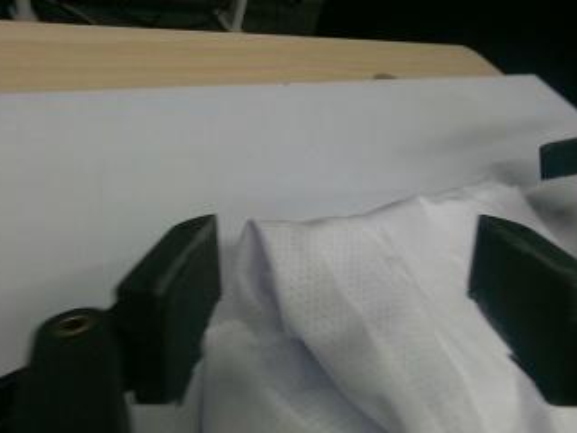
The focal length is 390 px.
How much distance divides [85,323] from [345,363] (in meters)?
0.076

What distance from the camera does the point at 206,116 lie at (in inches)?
8.60

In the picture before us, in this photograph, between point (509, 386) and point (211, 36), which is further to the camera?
point (211, 36)

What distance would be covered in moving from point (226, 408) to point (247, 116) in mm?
160

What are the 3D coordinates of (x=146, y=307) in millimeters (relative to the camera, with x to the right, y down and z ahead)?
(-23, 15, 64)

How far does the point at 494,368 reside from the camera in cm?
16.8

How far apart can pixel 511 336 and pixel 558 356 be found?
15 millimetres

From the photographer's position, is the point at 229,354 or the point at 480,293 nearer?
the point at 480,293

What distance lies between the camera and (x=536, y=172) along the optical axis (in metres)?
0.309

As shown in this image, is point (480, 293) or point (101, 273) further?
point (101, 273)

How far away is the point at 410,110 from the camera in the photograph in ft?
0.997

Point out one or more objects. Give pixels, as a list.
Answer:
- fine dotted mesh weave (354, 298)

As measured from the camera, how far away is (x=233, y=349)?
0.450ft

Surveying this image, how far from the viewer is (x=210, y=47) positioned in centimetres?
31.1

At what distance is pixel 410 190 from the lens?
0.233m

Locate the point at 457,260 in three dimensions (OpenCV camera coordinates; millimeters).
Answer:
(91, 24, 205)

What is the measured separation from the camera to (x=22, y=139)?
0.169 m

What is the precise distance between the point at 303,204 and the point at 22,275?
0.117 meters
